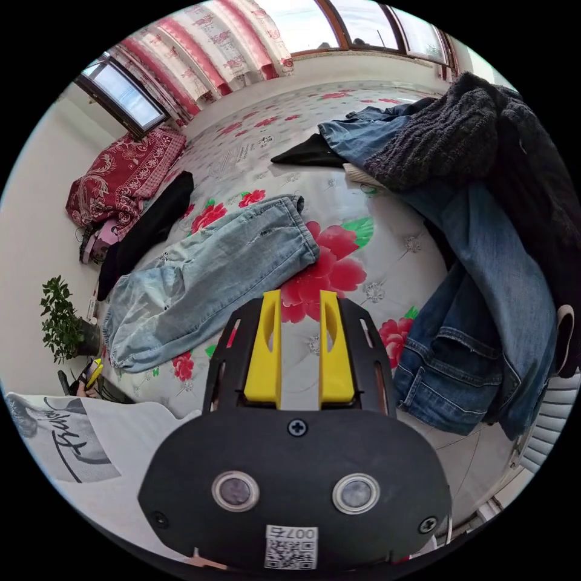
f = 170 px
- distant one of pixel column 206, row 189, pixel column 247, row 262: pixel column 206, row 189
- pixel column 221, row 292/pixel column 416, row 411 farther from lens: pixel column 221, row 292
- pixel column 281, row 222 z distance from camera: 36 cm
